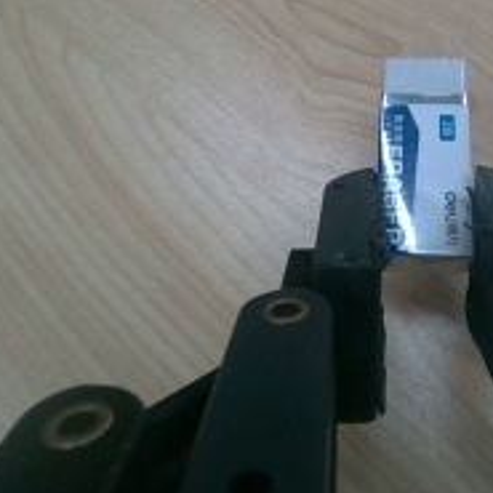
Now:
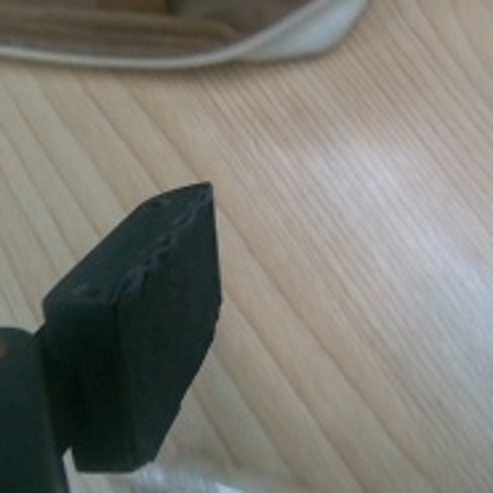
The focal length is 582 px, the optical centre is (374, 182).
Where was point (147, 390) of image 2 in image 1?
on the gripper
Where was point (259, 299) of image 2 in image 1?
out of view
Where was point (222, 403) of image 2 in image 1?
out of view
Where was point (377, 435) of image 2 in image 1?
out of view
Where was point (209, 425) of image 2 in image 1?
out of view
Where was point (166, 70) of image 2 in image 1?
out of view
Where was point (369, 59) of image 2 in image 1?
out of view
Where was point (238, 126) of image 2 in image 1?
out of view
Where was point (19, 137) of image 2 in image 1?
out of view
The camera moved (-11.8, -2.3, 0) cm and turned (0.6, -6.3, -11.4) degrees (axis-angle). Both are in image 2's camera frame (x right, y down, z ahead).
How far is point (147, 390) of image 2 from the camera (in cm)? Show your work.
In image 1: it moves with the camera, so can't triangulate
Depth ~ 7.1 cm
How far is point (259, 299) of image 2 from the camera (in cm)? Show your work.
In image 1: out of view, so can't triangulate
Depth ~ 14.6 cm
